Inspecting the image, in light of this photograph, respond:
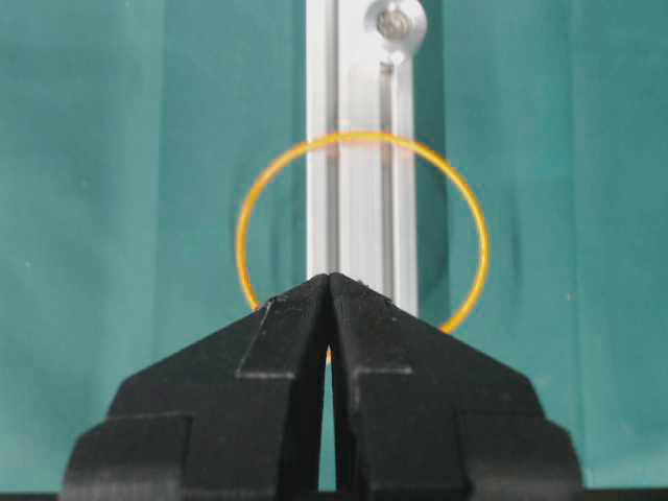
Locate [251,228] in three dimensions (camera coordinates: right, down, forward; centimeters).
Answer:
(-4.6, -1.9, 39.7)

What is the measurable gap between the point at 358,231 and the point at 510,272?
0.098 metres

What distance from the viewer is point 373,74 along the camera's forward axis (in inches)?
14.74

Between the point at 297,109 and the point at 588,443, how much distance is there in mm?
257

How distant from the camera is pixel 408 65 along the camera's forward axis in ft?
1.237

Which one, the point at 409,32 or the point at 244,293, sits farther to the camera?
the point at 244,293

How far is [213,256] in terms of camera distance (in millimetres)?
395

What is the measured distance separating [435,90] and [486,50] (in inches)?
1.56

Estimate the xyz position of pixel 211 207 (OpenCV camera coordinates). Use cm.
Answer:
(-6.9, -3.1, 39.6)

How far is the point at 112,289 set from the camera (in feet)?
1.284

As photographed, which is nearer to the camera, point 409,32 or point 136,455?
point 136,455

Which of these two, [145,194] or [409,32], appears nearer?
[409,32]

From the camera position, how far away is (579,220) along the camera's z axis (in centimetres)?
40.2

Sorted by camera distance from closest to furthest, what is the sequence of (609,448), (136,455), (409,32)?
(136,455) < (409,32) < (609,448)

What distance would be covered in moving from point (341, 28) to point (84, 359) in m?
0.237

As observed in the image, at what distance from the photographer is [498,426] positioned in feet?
0.250

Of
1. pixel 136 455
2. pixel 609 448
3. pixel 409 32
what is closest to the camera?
pixel 136 455

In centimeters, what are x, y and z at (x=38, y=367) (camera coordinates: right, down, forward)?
(-16.6, 6.1, 38.7)

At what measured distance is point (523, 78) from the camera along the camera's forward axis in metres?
0.406

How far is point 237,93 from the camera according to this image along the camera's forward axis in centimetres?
40.2

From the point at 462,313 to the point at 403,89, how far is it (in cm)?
12.7

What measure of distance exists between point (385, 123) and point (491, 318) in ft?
0.421

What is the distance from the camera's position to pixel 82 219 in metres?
0.394
